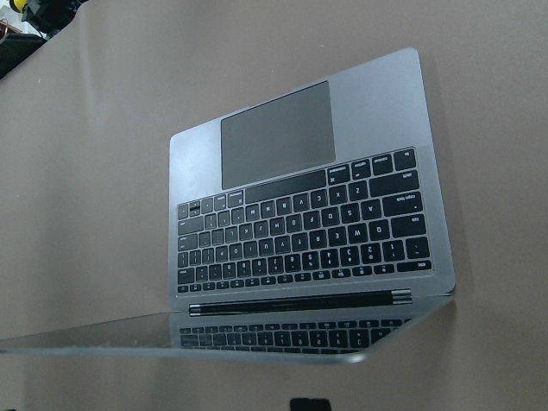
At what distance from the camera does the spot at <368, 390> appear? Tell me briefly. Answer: The spot at <368, 390> is at a depth of 32.5 cm.
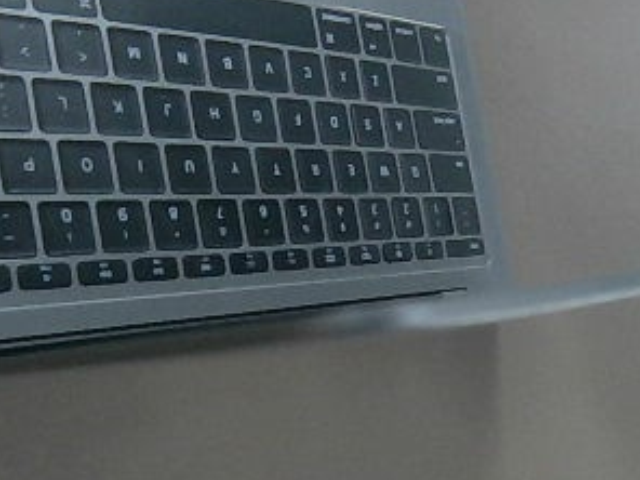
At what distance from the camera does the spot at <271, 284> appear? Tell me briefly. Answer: The spot at <271, 284> is at a depth of 35.4 cm.
